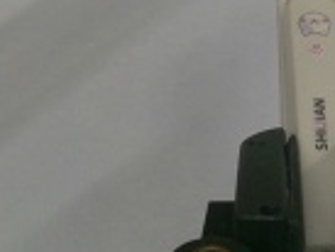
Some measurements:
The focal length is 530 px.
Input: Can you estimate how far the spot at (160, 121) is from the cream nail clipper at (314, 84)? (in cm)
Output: 7.9 cm
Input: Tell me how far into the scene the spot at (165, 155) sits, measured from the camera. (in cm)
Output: 16.1 cm
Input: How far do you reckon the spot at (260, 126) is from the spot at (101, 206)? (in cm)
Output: 5.2 cm
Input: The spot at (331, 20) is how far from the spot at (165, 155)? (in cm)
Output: 7.7 cm
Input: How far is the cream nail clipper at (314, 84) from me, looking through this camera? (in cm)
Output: 9.2 cm
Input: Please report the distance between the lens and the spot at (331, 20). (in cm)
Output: 9.7 cm
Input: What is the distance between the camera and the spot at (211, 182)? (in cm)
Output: 15.5 cm
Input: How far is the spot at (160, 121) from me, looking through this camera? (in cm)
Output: 16.6 cm
